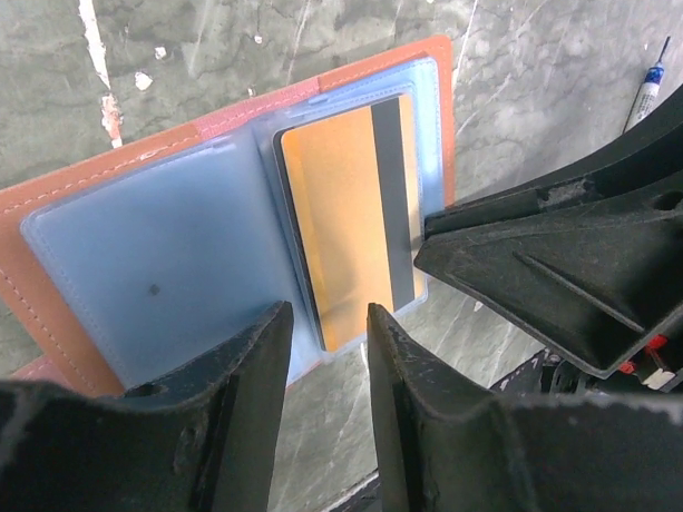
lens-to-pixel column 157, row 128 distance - 11.7 cm
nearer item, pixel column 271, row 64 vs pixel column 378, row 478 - pixel column 378, row 478
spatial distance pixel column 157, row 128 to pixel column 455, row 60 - 12.5 cm
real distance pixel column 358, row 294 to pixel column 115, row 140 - 9.7 cm
